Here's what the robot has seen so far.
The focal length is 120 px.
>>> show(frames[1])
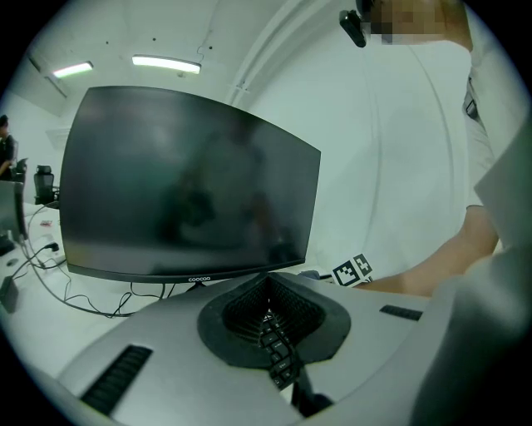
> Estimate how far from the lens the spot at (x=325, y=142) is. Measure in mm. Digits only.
640
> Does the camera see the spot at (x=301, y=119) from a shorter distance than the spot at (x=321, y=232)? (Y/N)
N
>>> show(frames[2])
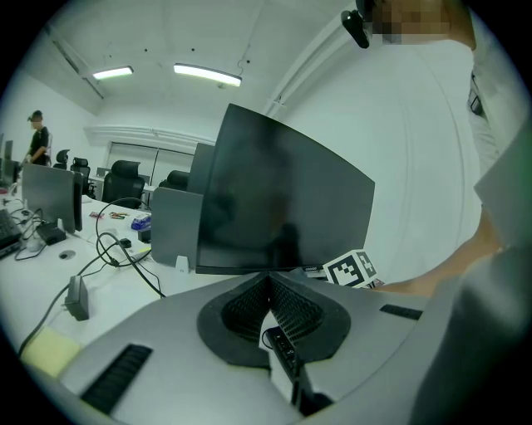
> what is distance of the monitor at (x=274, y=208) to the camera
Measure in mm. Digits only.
278
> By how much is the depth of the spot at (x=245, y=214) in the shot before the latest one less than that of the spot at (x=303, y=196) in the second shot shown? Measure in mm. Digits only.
47
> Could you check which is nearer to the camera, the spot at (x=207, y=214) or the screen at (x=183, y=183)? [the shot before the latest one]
screen at (x=183, y=183)
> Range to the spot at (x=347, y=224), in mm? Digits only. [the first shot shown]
496
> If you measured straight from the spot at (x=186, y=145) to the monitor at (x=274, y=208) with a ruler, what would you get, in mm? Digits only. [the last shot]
3546
